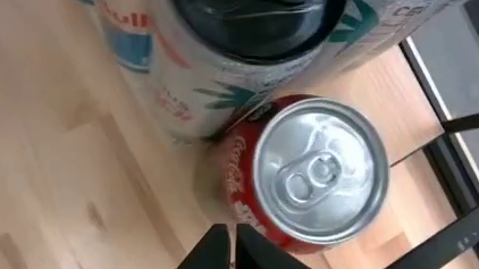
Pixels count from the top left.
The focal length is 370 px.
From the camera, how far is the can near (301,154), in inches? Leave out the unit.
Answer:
5.2
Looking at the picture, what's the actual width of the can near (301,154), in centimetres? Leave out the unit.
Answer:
6.2
